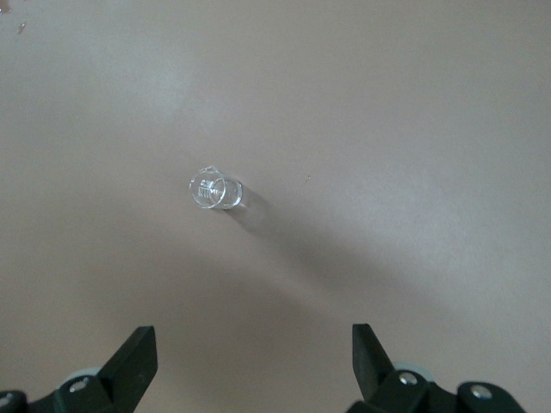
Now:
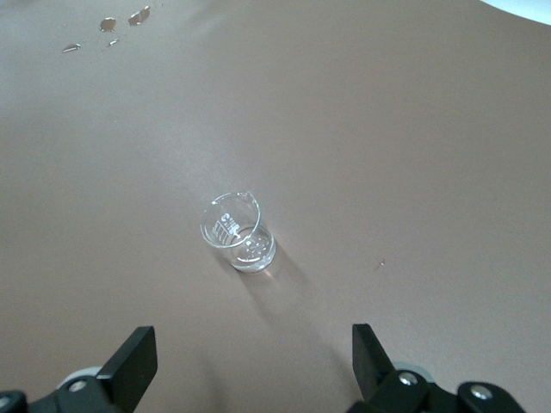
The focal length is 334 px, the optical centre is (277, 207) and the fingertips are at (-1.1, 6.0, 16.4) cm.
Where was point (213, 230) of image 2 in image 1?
[198, 194]
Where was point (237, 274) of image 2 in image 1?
[224, 211]
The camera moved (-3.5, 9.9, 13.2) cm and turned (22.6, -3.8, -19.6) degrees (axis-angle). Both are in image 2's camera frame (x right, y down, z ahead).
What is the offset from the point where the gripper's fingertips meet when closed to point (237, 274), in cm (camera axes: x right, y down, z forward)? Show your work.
In image 1: (224, 211)
Lens distortion: small
Without the rotation = (224, 211) rotated by (-22.6, 3.8, 19.6) degrees = (221, 331)
Parallax in y = 331 − 274 = 57 px
Pixels from centre = 331 − 207 = 124 px
Depth = (focal length × move down − pixels from centre × move ahead) ÷ parallax = (334 × 9.9 − 124 × 13.2) ÷ 57 = (3306.6 − 1636.8) ÷ 57 = 1669.8 ÷ 57 = 29.3 cm
Right of the camera = (x − centre x) × depth ÷ focal length = (237 − 277) × 29.3 ÷ 334 = -3.5 cm
Down from the camera = (y − centre y) × depth ÷ focal length = (274 − 207) × 29.3 ÷ 334 = 5.9 cm
Offset = (right, down, depth) − fingertips = (-3.5, 5.9, 29.3) − (-1.1, 6.0, 16.4) = (-2.4, -0.1, 12.9) cm
Between the fingers? no
